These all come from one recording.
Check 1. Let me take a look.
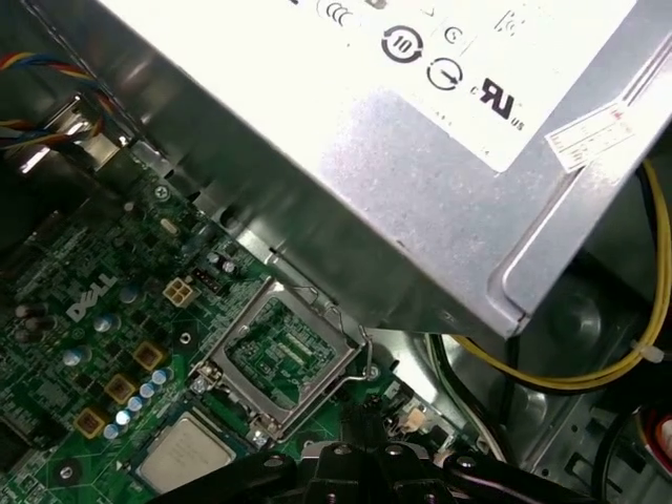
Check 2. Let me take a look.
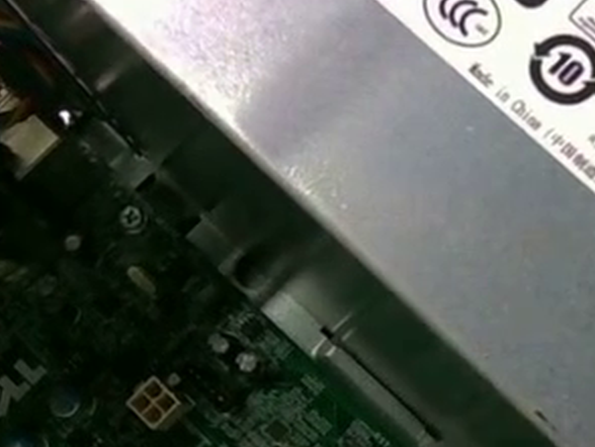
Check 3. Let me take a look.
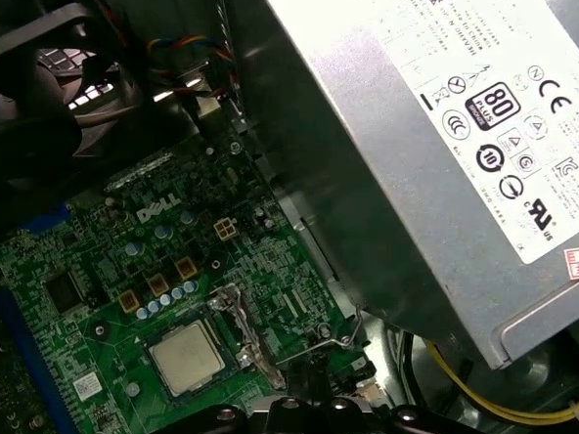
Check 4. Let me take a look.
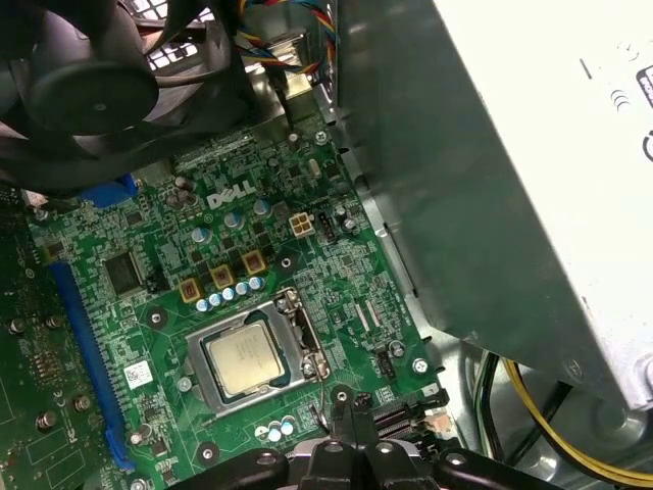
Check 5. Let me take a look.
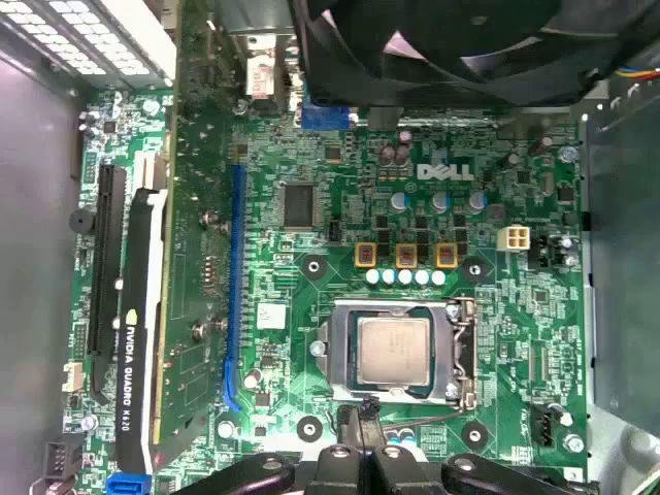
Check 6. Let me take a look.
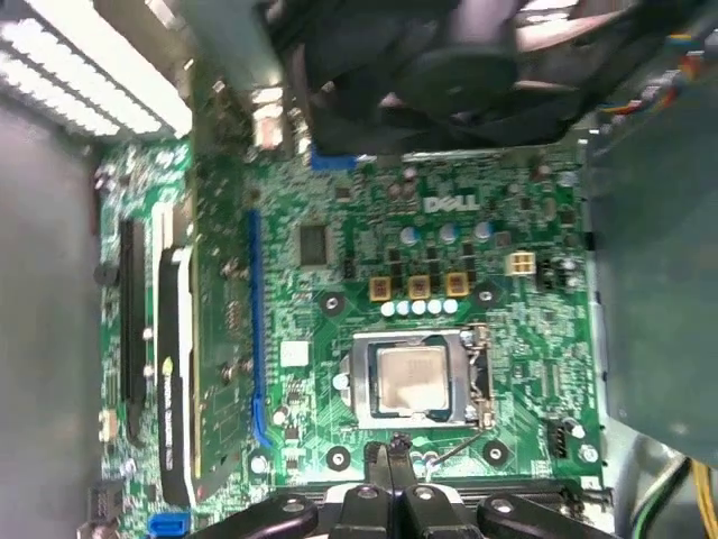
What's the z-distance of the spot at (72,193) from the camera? Approximately 218 millimeters.
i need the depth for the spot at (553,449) 209 millimeters or so.
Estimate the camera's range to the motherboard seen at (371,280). Approximately 213 millimeters.
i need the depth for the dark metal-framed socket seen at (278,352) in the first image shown 195 millimeters or so.
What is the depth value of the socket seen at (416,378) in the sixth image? The socket seen at (416,378) in the sixth image sits about 209 millimeters away.
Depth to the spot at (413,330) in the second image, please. Depth: 80 millimeters.
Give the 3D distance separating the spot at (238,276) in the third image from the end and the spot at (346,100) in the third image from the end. approx 104 millimeters
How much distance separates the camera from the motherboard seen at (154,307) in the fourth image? The depth is 214 millimeters.
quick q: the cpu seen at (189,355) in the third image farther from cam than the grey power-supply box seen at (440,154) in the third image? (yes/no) yes
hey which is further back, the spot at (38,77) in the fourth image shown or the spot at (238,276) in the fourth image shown The spot at (238,276) in the fourth image shown, it's more distant.
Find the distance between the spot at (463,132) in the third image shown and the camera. About 93 millimeters from the camera.
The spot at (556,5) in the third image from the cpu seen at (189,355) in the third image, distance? Around 212 millimeters, point to point.
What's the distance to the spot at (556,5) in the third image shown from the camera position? It's 98 millimeters away.
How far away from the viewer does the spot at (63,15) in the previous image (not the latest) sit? 147 millimeters from the camera.
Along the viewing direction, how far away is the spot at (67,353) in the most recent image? 213 millimeters from the camera.
